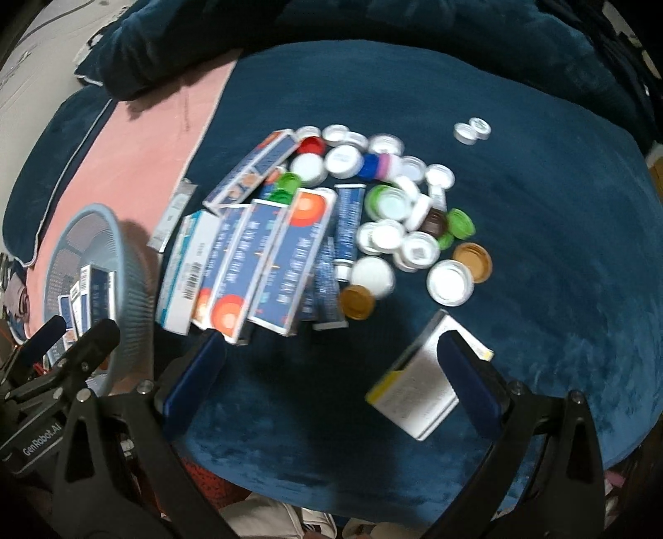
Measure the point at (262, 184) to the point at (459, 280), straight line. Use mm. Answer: Approximately 228 mm
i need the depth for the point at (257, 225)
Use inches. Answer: Approximately 8.6 in
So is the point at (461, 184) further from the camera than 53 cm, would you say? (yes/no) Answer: No
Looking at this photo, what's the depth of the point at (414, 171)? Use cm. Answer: Approximately 24.6 cm
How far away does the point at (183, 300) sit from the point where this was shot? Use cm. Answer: Approximately 21.6 cm
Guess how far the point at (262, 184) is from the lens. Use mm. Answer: Approximately 273 mm
